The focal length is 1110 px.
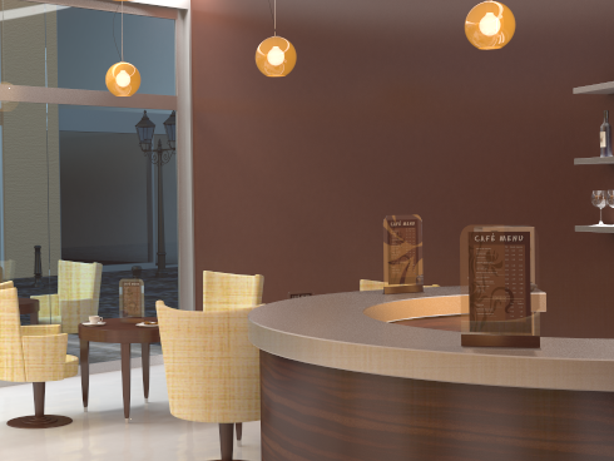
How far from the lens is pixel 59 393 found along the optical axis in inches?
361

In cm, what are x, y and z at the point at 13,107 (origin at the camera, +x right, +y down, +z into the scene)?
(-258, -108, 955)

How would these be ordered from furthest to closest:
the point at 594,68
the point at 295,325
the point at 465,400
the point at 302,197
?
the point at 302,197, the point at 594,68, the point at 295,325, the point at 465,400

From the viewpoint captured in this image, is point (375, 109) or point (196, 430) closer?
point (196, 430)

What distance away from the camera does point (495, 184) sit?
831cm

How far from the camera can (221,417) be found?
20.6 ft

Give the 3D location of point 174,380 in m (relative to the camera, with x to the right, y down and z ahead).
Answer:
(-0.76, 0.86, 6.39)

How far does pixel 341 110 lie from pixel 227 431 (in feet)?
12.6

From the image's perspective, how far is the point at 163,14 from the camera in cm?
1079

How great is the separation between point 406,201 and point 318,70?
60.1 inches

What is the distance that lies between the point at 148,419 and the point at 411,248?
9.93ft

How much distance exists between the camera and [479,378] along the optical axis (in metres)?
3.69

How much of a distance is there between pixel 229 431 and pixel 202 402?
390 mm

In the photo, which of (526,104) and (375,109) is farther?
(375,109)

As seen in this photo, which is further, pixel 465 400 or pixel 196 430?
pixel 196 430

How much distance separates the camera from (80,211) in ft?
33.1

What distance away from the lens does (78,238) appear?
10080 millimetres

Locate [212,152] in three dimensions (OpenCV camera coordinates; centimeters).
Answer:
(-92, -76, 1080)

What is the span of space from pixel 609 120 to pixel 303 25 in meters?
3.45

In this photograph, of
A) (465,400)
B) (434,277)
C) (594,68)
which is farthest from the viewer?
(434,277)

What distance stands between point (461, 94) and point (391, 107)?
77cm

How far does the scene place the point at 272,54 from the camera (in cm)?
791

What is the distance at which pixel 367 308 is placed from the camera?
17.2 feet
